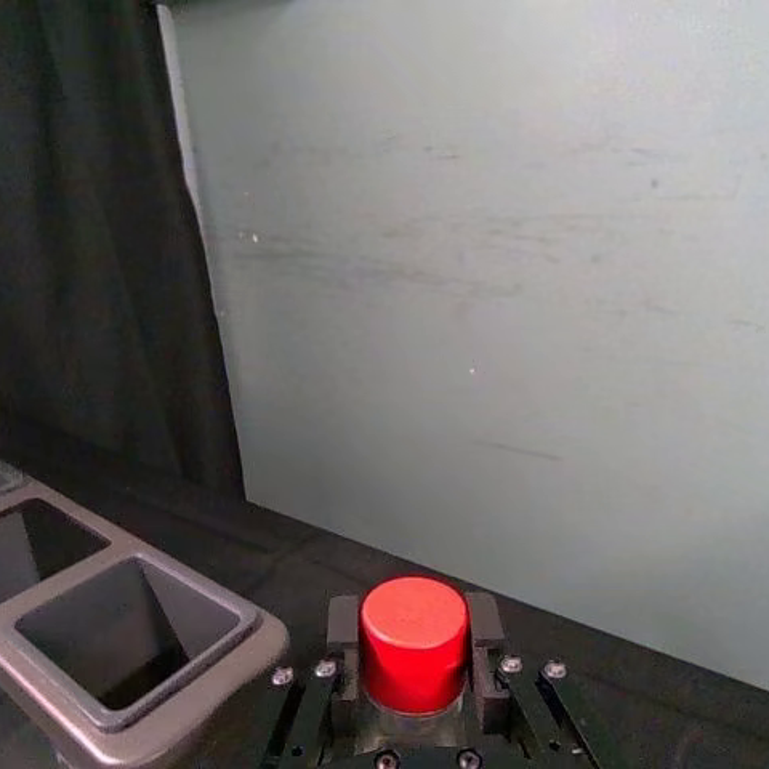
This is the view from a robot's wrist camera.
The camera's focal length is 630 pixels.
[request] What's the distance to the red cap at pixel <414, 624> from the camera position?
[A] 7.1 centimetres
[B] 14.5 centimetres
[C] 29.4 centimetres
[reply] B
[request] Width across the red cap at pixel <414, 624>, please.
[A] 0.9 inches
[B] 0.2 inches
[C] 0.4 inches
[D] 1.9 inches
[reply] A
